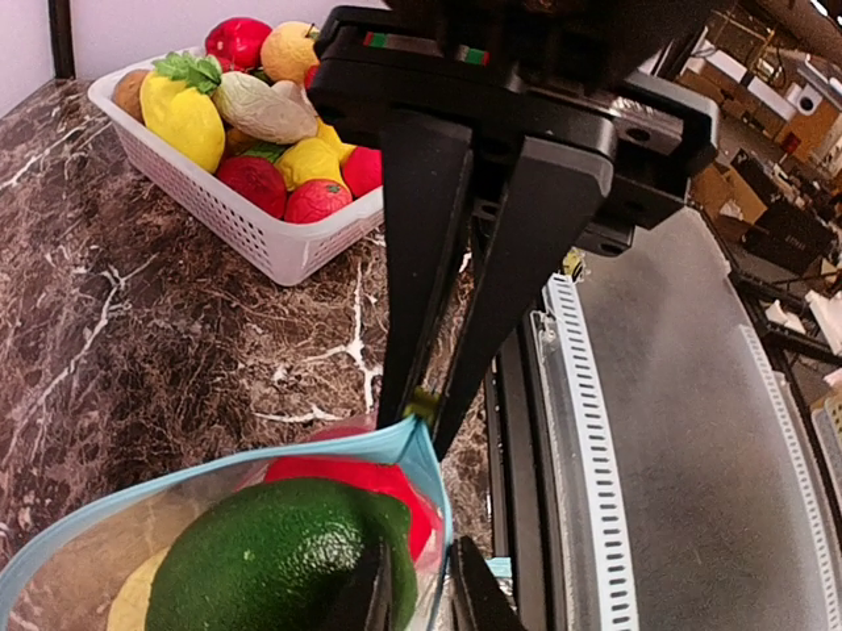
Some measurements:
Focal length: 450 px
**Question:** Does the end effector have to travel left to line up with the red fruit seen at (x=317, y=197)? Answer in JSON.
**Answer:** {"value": true}

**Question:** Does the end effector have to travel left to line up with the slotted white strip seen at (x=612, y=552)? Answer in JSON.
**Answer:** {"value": false}

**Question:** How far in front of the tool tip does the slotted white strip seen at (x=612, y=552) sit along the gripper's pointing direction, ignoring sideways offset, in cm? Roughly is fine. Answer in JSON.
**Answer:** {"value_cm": 14}

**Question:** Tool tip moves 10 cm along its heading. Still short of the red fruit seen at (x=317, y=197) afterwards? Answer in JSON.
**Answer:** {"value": true}

